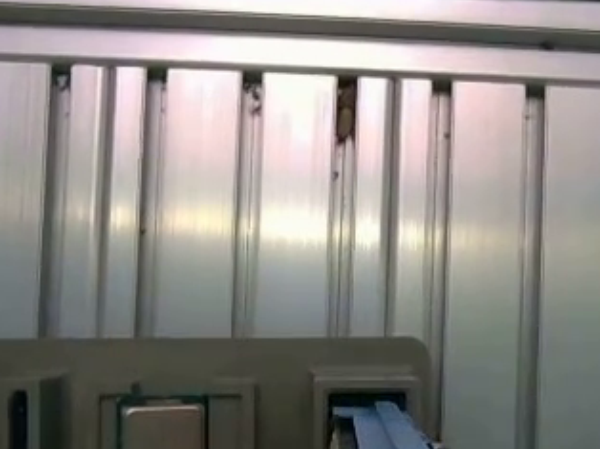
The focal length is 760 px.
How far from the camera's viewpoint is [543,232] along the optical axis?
0.316 m

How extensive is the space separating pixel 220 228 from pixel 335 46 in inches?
3.57

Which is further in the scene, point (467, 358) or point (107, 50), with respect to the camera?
point (107, 50)

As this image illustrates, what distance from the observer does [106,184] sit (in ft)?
1.069

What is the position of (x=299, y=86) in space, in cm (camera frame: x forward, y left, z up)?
(32.8, 0.0, 5.7)

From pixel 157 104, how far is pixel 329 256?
0.321 feet

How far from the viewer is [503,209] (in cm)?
31.8

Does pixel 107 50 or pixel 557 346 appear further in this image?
pixel 107 50

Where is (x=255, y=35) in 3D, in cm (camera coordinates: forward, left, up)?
(33.9, 1.9, 8.1)

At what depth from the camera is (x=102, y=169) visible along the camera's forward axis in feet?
1.073

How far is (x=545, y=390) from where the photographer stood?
0.307 meters

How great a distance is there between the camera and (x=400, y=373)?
0.294 metres

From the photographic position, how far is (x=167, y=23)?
338mm

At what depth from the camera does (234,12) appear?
1.087 ft

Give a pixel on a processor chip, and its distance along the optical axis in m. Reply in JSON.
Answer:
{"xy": [163, 446], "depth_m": 0.292}

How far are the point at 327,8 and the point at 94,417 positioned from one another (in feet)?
0.632

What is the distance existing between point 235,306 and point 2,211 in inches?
4.11
